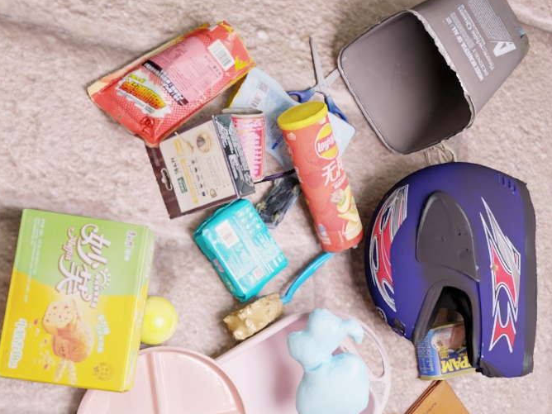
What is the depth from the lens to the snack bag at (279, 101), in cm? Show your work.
Edge pixels: (237, 90), (344, 154)
True size parallel to the image plane ≈ 18.3 cm
Apparent size = √((344 - 237)² + (154 - 90)²) = 125 px
Focal length ≈ 760 px
Distance from the camera = focal length × true size / apparent size = 760 × 18.3 / 125 = 111.3 cm
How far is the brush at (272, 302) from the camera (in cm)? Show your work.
Edge pixels: (226, 326), (334, 254)
True size parallel to the image plane ≈ 18.9 cm
Apparent size = √((334 - 226)² + (326 - 254)²) = 130 px
Distance from the camera = focal length × true size / apparent size = 760 × 18.9 / 130 = 110.5 cm
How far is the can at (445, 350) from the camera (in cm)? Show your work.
Edge pixels: (417, 359), (466, 347)
True size parallel to the image plane ≈ 8.3 cm
Apparent size = √((466 - 417)² + (359 - 347)²) = 50 px
Distance from the camera = focal length × true size / apparent size = 760 × 8.3 / 50 = 126.2 cm
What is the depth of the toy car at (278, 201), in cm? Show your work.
Edge pixels: (295, 177), (263, 221)
True size parallel to the image plane ≈ 8.0 cm
Apparent size = √((295 - 263)² + (221 - 177)²) = 54 px
Distance from the camera = focal length × true size / apparent size = 760 × 8.0 / 54 = 112.6 cm
